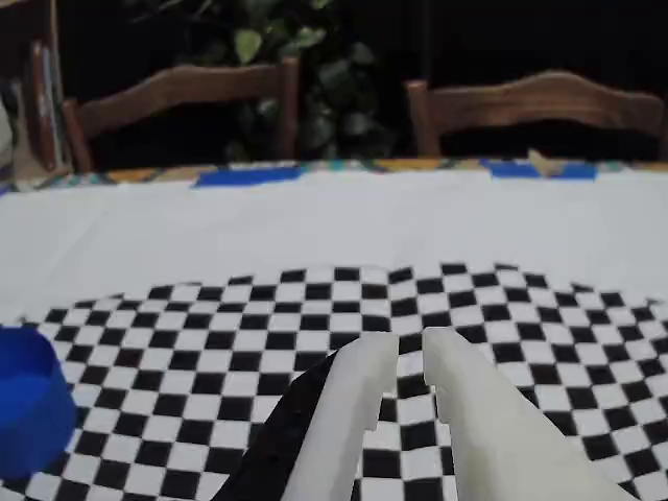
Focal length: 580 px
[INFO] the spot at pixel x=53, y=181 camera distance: 618 mm
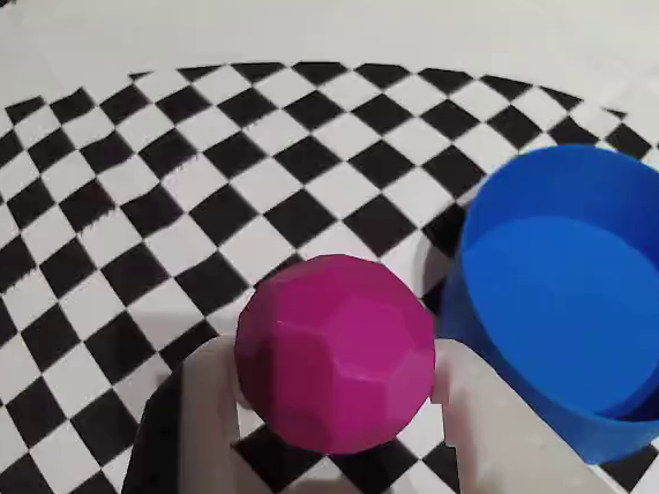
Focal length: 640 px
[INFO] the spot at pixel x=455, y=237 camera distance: 228 mm
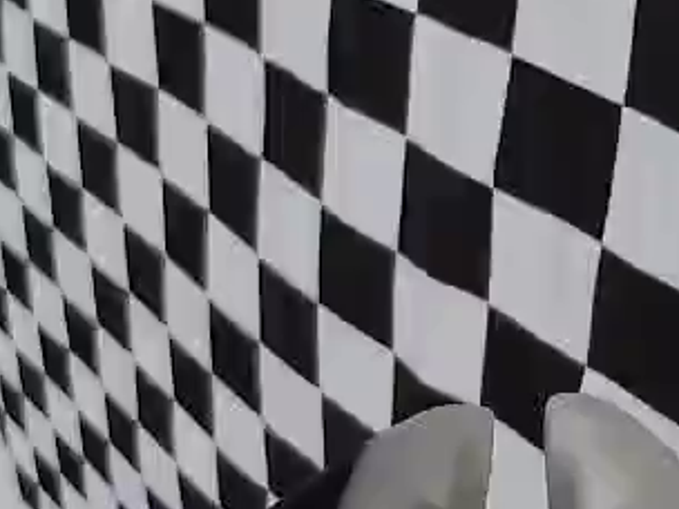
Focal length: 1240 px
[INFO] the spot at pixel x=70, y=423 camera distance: 361 mm
